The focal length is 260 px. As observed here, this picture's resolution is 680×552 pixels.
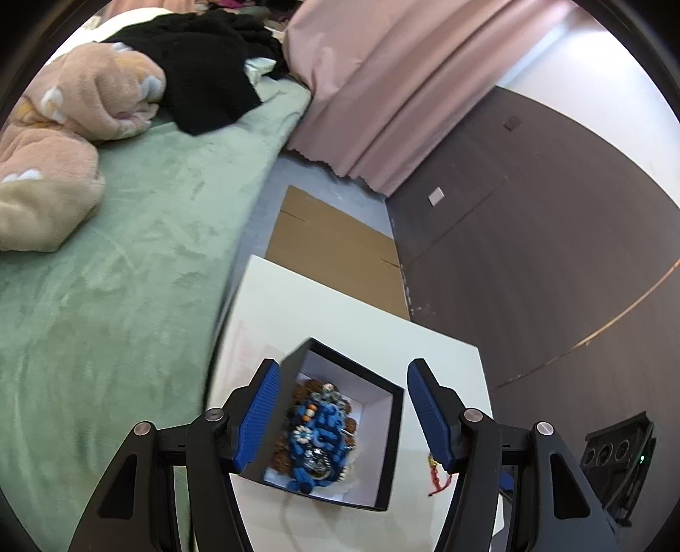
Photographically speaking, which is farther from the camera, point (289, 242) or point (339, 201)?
point (339, 201)

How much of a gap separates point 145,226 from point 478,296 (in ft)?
3.18

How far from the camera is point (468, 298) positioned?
2.968 feet

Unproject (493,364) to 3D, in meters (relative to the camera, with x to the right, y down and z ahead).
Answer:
(0.487, 0.225, 0.723)

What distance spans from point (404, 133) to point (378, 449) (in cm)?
154.0

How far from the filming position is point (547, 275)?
64.2cm

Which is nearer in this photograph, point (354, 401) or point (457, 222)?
point (354, 401)

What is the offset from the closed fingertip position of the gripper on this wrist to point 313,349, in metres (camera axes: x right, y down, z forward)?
(-0.022, 0.008, 0.072)

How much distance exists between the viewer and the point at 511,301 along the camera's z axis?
0.74 meters

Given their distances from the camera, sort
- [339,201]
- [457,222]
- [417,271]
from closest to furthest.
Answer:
[457,222], [417,271], [339,201]

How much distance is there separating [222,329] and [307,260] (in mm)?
774

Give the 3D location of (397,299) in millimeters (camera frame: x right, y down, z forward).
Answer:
(249, 21, 1170)

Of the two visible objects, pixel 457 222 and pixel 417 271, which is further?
pixel 417 271

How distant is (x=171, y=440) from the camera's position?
0.06 meters

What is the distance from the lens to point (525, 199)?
77.5 cm

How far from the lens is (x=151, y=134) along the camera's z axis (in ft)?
0.89

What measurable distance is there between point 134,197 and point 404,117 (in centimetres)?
141.3

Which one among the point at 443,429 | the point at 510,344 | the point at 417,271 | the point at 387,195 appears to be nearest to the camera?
the point at 443,429

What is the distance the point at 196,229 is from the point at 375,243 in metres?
1.16

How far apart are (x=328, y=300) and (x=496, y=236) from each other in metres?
0.86

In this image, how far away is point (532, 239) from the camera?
28.35 inches

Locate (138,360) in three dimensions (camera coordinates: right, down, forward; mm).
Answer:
(-159, 51, 154)

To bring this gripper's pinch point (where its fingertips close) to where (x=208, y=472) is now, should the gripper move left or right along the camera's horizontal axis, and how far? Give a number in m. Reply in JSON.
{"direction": "left", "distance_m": 0.034}

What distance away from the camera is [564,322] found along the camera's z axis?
0.55 meters

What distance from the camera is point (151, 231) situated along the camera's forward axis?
21.4cm

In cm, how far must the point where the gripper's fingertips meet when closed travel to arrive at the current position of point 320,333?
15.0

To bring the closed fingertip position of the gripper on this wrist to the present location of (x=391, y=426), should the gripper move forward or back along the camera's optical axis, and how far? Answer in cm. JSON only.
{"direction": "forward", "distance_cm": 7.1}
